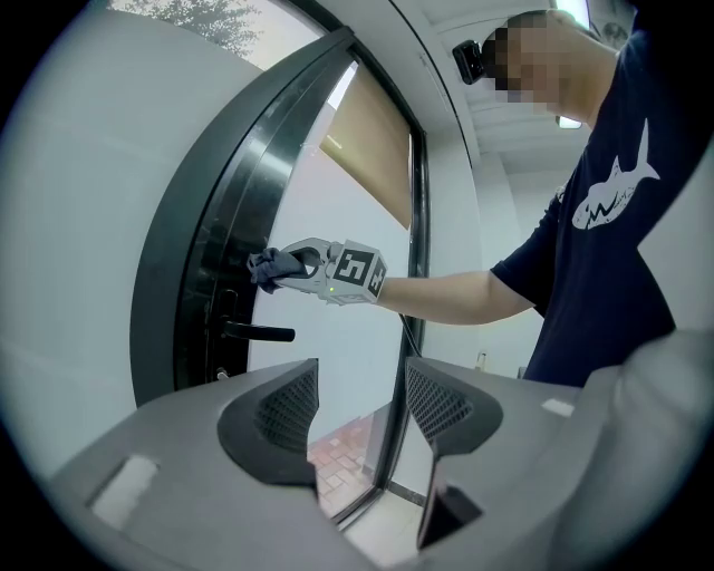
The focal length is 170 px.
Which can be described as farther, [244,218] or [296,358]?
[296,358]

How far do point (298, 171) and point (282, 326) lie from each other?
1.183ft

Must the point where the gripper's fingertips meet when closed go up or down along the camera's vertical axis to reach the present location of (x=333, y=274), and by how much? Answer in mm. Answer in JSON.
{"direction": "up", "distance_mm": 66}

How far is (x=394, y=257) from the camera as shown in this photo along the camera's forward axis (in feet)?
2.331

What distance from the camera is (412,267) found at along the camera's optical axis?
0.861m

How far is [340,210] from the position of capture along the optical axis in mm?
460

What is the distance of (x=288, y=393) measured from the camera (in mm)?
63

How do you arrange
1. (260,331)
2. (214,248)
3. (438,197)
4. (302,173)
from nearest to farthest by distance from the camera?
(214,248), (260,331), (302,173), (438,197)

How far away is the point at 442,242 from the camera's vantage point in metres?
0.888

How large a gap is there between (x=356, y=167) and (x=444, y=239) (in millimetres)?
645

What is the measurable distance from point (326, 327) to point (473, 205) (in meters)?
1.027

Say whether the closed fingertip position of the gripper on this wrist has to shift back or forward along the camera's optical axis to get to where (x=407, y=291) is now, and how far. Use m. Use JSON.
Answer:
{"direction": "forward", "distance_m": 0.190}

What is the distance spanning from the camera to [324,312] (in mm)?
425

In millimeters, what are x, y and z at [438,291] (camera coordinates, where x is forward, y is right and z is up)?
(287, 144, -15)

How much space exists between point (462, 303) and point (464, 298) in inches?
0.43

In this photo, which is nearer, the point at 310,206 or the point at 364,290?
the point at 364,290

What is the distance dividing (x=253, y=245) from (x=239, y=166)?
140 mm

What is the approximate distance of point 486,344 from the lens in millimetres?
966

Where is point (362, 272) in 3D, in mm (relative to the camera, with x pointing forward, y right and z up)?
(228, 4, 15)

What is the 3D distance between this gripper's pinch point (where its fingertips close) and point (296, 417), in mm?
59

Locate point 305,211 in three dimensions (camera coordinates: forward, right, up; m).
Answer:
(0.371, -0.128, 0.171)

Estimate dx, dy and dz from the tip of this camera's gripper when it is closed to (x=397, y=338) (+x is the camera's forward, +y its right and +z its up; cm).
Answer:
(63.6, 17.0, -20.1)

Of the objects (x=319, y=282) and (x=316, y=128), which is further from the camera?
(x=316, y=128)

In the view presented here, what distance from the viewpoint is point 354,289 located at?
0.723ft

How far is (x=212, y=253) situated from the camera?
0.197 m

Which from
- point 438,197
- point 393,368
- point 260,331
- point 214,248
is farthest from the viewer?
point 438,197

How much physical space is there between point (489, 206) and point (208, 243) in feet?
5.935
